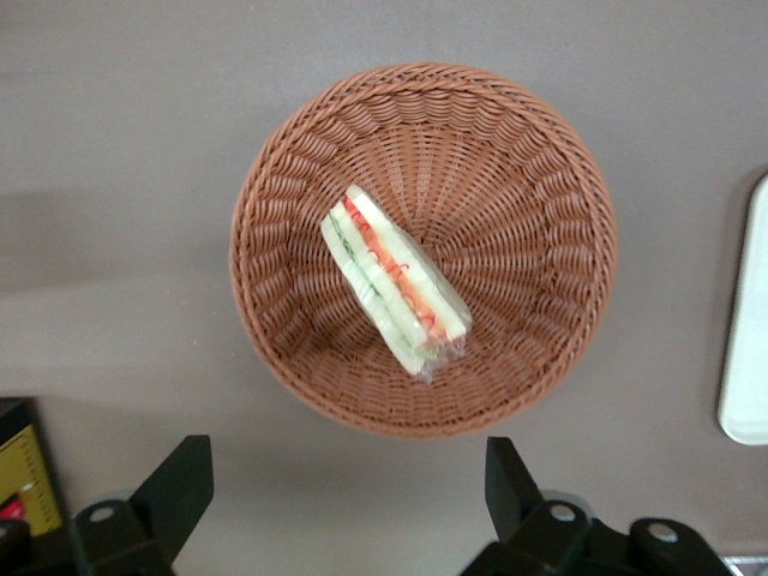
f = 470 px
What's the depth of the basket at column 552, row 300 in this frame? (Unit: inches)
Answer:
15.4 inches
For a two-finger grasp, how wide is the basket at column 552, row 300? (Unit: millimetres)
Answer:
289 millimetres
